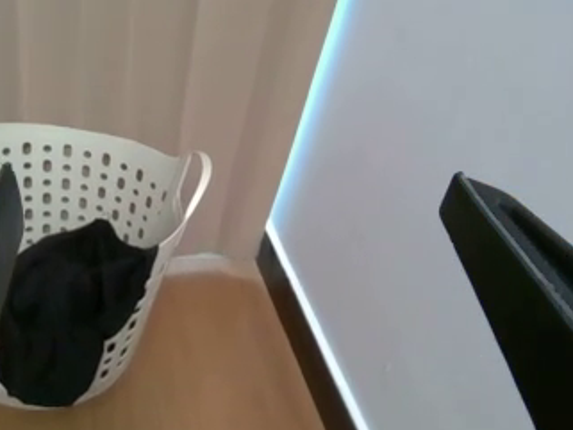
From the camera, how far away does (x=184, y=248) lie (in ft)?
3.93

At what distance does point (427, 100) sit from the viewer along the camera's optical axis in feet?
2.51

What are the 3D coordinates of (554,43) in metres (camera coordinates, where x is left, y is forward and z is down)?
(-0.252, 0.598, -0.163)

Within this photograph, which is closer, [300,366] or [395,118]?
[395,118]

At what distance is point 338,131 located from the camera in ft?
3.17

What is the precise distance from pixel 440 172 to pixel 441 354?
0.729 feet

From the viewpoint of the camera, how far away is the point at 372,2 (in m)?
0.88

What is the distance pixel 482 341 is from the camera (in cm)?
67.9

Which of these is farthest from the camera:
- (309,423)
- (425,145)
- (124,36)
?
(309,423)

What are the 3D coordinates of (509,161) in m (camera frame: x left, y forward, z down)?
(-0.229, 0.646, -0.055)

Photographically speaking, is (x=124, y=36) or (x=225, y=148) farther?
(x=225, y=148)

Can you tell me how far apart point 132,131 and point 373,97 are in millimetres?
404

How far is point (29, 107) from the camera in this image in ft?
2.97

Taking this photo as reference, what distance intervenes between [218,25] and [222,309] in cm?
53.9

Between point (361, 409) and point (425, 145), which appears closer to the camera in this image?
point (425, 145)

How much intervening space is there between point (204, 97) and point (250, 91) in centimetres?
8.8

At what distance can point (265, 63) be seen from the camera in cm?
99.0

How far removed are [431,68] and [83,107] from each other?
1.769ft

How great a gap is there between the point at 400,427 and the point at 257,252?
53.2 centimetres

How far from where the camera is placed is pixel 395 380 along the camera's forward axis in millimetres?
823

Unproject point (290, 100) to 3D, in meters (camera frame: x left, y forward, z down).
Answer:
(-0.005, 1.029, -0.199)

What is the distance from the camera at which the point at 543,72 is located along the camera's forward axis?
608mm

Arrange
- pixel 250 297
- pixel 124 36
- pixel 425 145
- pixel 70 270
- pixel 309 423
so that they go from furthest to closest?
1. pixel 250 297
2. pixel 309 423
3. pixel 124 36
4. pixel 425 145
5. pixel 70 270
